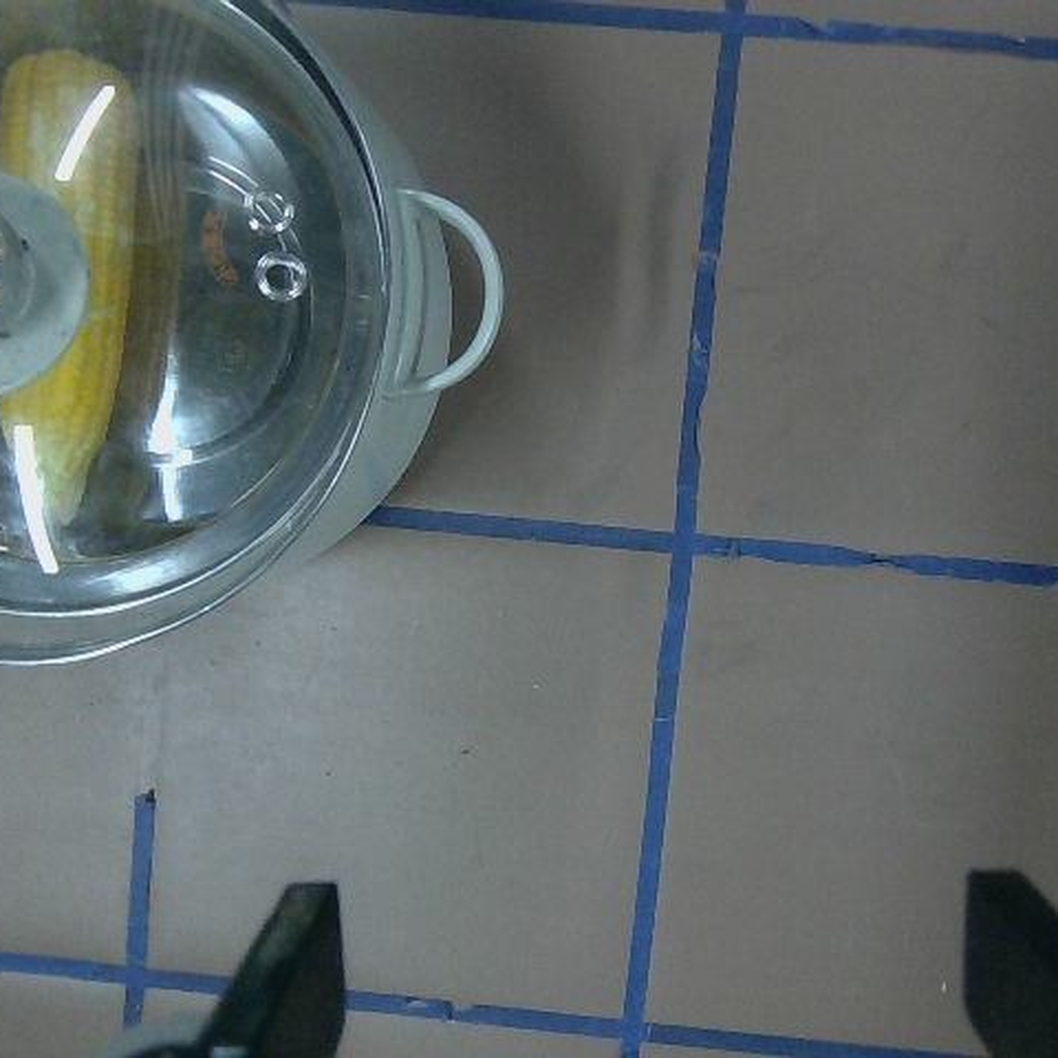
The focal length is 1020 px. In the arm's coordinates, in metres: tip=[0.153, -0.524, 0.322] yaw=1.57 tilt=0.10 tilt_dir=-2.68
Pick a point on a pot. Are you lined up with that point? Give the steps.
Pot: pixel (157, 364)
Spot straight below the gripper: (630, 647)
Offset right in the picture: about -0.188 m
Offset up in the picture: about 0.126 m
Picture right, in the arm's axes = (cos(yaw), sin(yaw)) = (cos(1.57), sin(1.57)) = (0.001, 1.000)
Picture up, in the arm's axes = (-sin(yaw), cos(yaw)) = (-1.000, 0.001)
Move = offset right * picture right + offset up * picture up = -0.188 * (0.001, 1.000) + 0.126 * (-1.000, 0.001) = (-0.126, -0.188) m
Target = tip + move = (0.153, -0.524) + (-0.126, -0.188) = (0.027, -0.712) m
Length of the move = sqrt((-0.126)^2 + (-0.188)^2) = 0.226 m
Lined up (within 0.02 m)? 0.226 >= 0.02, so no
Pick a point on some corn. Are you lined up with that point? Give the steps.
Corn: pixel (54, 89)
Spot straight below the gripper: (630, 647)
Offset right in the picture: about -0.213 m
Offset up in the picture: about 0.226 m
Picture right, in the arm's axes = (cos(yaw), sin(yaw)) = (cos(1.57), sin(1.57)) = (0.001, 1.000)
Picture up, in the arm's axes = (-sin(yaw), cos(yaw)) = (-1.000, 0.001)
Move = offset right * picture right + offset up * picture up = -0.213 * (0.001, 1.000) + 0.226 * (-1.000, 0.001) = (-0.226, -0.213) m
Target = tip + move = (0.153, -0.524) + (-0.226, -0.213) = (-0.073, -0.737) m
Length of the move = sqrt((-0.226)^2 + (-0.213)^2) = 0.311 m
Lined up (within 0.02 m)? 0.311 >= 0.02, so no
